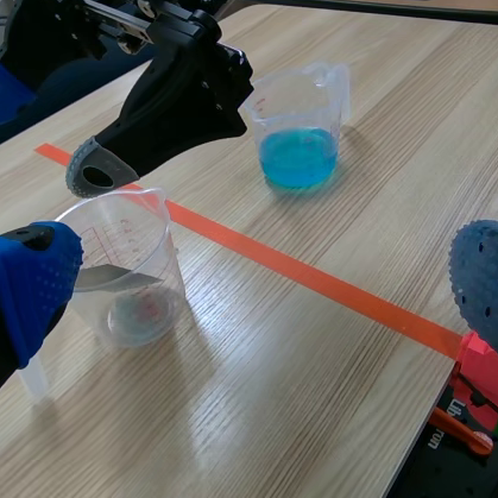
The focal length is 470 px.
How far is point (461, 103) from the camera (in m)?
0.517
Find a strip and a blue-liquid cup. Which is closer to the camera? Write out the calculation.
Strip: pixel (430, 334), depth ≈ 31.3 cm
Blue-liquid cup: pixel (301, 136), depth ≈ 41.2 cm
Depths: 31.3 < 41.2
Answer: strip
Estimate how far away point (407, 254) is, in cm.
36.8
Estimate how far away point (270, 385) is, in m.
0.307
